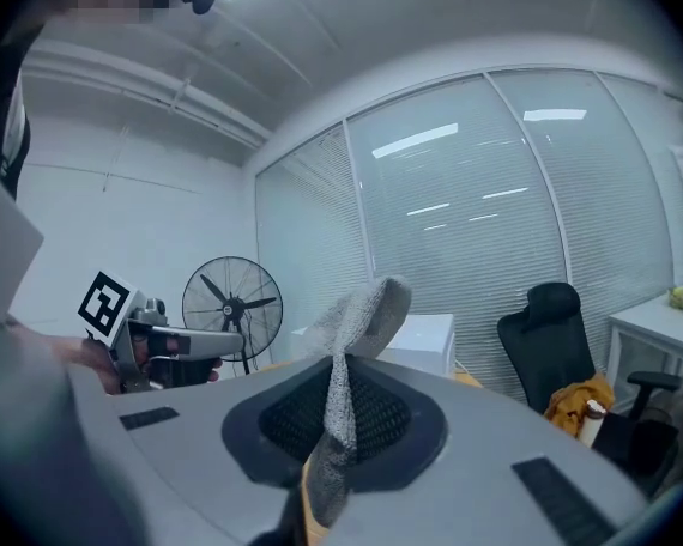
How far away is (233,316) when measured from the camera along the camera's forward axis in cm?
119.6

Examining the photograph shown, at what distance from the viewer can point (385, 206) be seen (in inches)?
40.80

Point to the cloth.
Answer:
(339, 405)

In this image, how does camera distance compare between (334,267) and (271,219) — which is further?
(271,219)

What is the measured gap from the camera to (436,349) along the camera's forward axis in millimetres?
305

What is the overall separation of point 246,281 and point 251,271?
3.46 inches

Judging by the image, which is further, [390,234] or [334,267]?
[334,267]

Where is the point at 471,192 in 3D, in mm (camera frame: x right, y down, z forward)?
(690, -424, 791)

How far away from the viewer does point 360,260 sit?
112.6 centimetres

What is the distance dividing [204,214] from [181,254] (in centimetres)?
43.0

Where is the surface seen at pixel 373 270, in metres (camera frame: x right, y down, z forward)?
(0.192, -0.018, 1.081)

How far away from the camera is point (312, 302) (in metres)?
1.315

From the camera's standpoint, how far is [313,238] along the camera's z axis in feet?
4.273

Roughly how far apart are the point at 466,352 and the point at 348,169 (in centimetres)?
134.8

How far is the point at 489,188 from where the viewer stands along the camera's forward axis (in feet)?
2.434

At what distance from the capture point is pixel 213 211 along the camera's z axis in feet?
4.752

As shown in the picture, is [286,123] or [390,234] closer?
[390,234]

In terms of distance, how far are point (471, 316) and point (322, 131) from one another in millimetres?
1649
